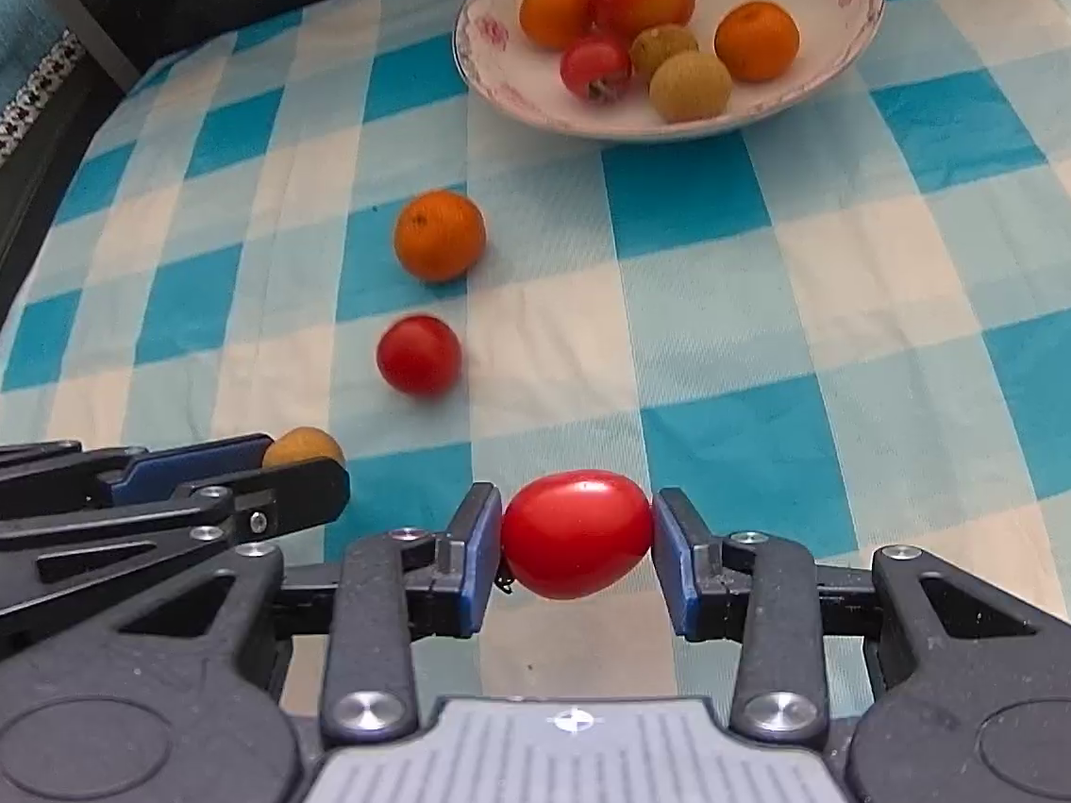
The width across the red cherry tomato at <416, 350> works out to 1 inch.
